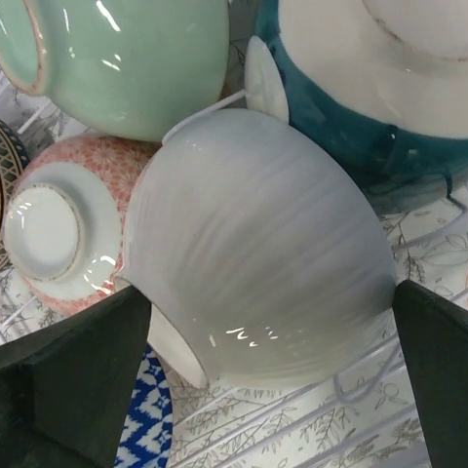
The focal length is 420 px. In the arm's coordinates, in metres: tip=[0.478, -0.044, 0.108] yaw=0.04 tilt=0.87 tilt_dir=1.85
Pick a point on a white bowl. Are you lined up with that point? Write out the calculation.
White bowl: at (256, 248)
Going straight down, the gripper lands at: (271, 290)
Offset right in the picture ≈ 0.003 m
Offset up in the picture ≈ 0.017 m
Picture right, in the arm's axes = (cos(yaw), sin(yaw)) = (cos(0.04), sin(0.04)) = (0.999, 0.040)
Picture up, in the arm's axes = (-sin(yaw), cos(yaw)) = (-0.040, 0.999)
Move = offset right * picture right + offset up * picture up = 0.003 * (0.999, 0.040) + 0.017 * (-0.040, 0.999) = (0.002, 0.017) m
Goal = tip + move = (0.478, -0.044) + (0.002, 0.017) = (0.480, -0.027) m
Distance to move = sqrt(0.002^2 + 0.017^2) = 0.017 m
Lined up (within 0.02 m)? 0.017 < 0.02, so yes
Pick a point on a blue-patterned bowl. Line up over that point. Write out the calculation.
Blue-patterned bowl: at (144, 446)
Going straight down, the gripper lands at: (271, 290)
Offset right in the picture ≈ -0.084 m
Offset up in the picture ≈ -0.093 m
Picture right, in the arm's axes = (cos(yaw), sin(yaw)) = (cos(0.04), sin(0.04)) = (0.999, 0.040)
Picture up, in the arm's axes = (-sin(yaw), cos(yaw)) = (-0.040, 0.999)
Move = offset right * picture right + offset up * picture up = -0.084 * (0.999, 0.040) + (-0.093) * (-0.040, 0.999) = (-0.080, -0.096) m
Goal = tip + move = (0.478, -0.044) + (-0.080, -0.096) = (0.398, -0.140) m
Distance to move = sqrt((-0.080)^2 + (-0.096)^2) = 0.125 m
Lined up already (within 0.02 m)? 0.125 >= 0.02, so no
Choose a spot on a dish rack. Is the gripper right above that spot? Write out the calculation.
Dish rack: at (251, 439)
Going straight down, the gripper lands at: (271, 290)
Offset right in the picture ≈ -0.047 m
Offset up in the picture ≈ -0.115 m
Picture right, in the arm's axes = (cos(yaw), sin(yaw)) = (cos(0.04), sin(0.04)) = (0.999, 0.040)
Picture up, in the arm's axes = (-sin(yaw), cos(yaw)) = (-0.040, 0.999)
Move = offset right * picture right + offset up * picture up = -0.047 * (0.999, 0.040) + (-0.115) * (-0.040, 0.999) = (-0.042, -0.117) m
Goal = tip + move = (0.478, -0.044) + (-0.042, -0.117) = (0.436, -0.161) m
Distance to move = sqrt((-0.042)^2 + (-0.117)^2) = 0.124 m
Lined up (within 0.02 m)? 0.124 >= 0.02, so no
